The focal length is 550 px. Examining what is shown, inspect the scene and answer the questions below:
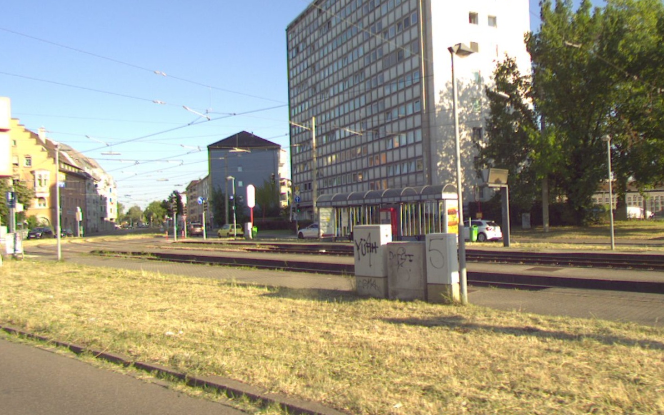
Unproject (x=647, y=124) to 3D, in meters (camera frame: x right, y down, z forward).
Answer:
(18.38, -4.68, 30.85)

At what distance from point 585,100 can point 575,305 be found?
29871 millimetres

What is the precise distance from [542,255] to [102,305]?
1656cm

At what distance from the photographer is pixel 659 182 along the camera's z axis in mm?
34044

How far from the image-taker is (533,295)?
10.5 metres

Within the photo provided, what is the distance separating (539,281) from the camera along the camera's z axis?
13500 millimetres

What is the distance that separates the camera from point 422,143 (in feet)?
179

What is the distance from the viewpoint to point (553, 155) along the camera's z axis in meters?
33.2

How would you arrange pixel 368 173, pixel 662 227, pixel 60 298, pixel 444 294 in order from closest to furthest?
pixel 444 294
pixel 60 298
pixel 662 227
pixel 368 173

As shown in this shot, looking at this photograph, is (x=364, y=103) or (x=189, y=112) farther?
(x=364, y=103)

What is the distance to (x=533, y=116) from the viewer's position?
4067 cm

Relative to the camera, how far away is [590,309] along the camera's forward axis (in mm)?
8768

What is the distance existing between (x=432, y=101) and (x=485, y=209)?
13.6 metres

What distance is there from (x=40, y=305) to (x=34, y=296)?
8.02 feet

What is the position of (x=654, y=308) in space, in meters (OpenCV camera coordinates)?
(5.20, 1.58, 8.49)

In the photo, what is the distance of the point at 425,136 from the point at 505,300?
45.6 meters

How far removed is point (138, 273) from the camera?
1804 centimetres

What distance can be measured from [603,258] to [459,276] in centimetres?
1263

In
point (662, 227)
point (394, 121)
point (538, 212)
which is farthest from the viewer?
point (394, 121)

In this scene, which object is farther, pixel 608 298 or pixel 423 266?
pixel 608 298

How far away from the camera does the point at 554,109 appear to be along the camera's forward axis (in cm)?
3568

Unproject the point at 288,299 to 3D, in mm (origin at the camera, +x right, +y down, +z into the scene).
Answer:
(-826, 1758, 10975)

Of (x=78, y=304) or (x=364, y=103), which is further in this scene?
(x=364, y=103)
